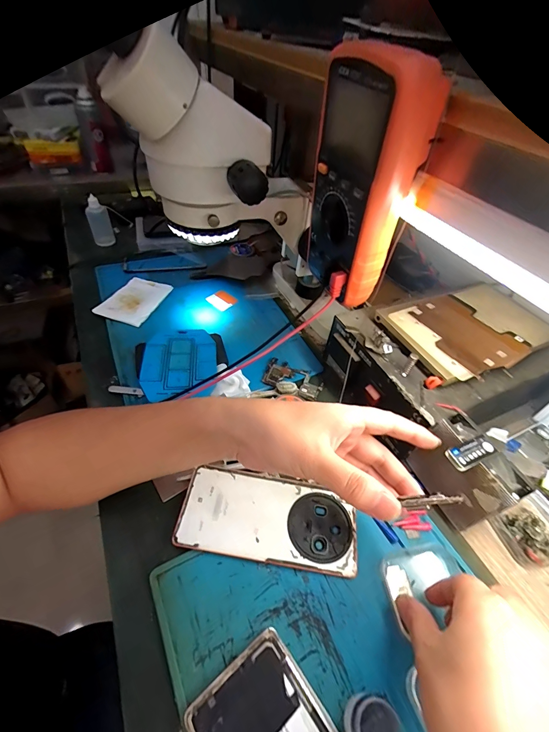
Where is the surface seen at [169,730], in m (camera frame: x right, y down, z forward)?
(-0.069, 0.240, 0.213)

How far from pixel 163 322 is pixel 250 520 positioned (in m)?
0.289

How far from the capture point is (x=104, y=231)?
58.8 centimetres

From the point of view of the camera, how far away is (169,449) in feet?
0.842

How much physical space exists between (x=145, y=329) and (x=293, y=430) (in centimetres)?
31.5

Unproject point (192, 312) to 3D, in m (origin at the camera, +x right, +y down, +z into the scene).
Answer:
(-0.125, -0.082, 0.495)

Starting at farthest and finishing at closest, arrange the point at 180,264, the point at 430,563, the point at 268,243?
the point at 268,243 → the point at 180,264 → the point at 430,563

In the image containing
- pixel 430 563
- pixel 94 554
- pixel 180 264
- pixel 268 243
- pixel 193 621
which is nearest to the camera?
pixel 193 621

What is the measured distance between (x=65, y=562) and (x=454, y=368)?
3.816 ft

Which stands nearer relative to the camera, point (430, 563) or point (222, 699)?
point (222, 699)

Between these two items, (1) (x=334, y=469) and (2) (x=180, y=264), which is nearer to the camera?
(1) (x=334, y=469)

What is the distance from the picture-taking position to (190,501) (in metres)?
0.303

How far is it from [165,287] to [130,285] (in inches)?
2.10

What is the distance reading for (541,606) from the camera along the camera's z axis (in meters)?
0.280

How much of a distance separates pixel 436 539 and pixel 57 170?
95.1cm

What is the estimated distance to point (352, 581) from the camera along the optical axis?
0.274 metres

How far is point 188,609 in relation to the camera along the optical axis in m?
0.253

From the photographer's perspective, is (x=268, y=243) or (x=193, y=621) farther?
(x=268, y=243)

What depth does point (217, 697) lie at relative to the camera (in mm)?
216

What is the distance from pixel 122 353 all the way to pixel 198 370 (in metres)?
0.110

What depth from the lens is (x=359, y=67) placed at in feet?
0.674

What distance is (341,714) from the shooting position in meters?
0.222

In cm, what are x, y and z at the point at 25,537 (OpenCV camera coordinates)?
(-70.2, 48.4, 91.3)
